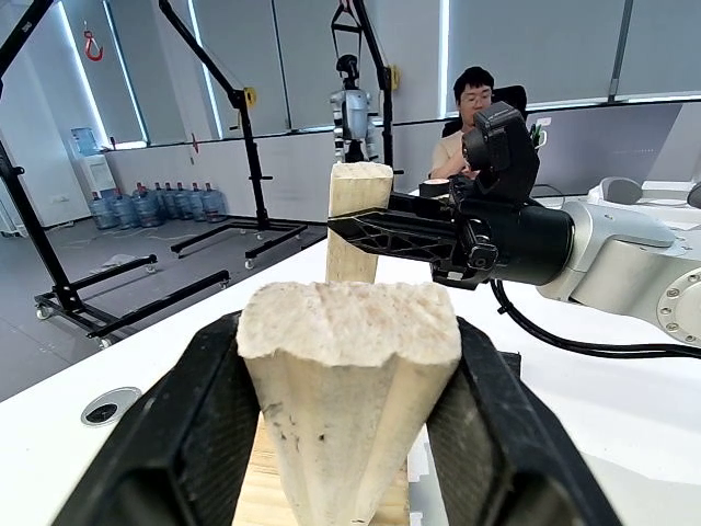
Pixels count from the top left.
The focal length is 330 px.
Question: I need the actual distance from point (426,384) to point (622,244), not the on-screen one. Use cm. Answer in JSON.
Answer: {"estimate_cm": 18.0}

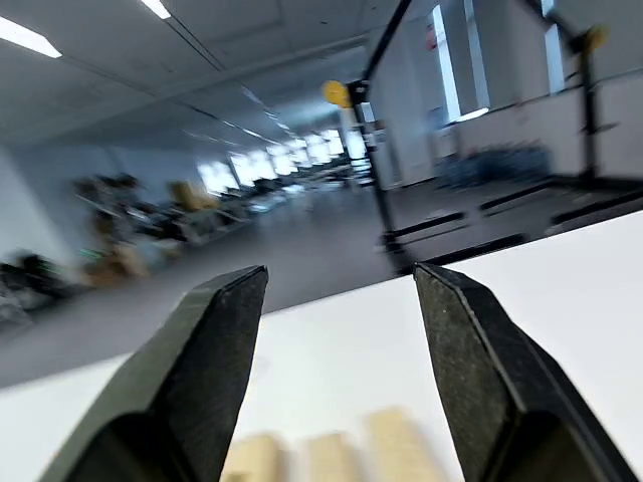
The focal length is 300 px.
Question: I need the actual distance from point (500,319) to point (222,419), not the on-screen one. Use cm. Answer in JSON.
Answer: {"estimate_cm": 6.4}

